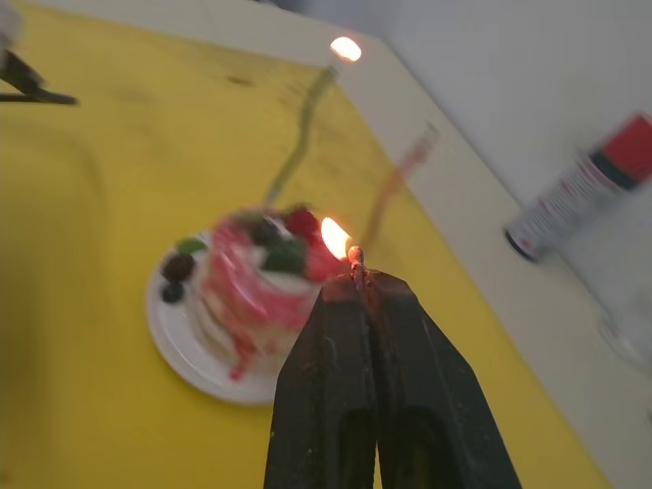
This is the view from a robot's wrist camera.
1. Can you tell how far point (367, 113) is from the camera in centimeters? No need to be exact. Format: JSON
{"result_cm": 56}
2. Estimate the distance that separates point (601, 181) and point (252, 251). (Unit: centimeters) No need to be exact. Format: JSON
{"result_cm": 42}
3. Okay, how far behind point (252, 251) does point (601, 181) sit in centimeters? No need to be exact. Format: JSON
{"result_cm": 23}
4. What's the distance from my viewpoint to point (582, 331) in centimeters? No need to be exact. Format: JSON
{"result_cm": 47}
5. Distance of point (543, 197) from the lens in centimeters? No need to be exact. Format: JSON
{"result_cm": 49}
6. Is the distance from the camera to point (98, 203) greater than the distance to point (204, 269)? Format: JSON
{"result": true}
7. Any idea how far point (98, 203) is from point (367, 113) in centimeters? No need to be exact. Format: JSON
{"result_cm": 39}
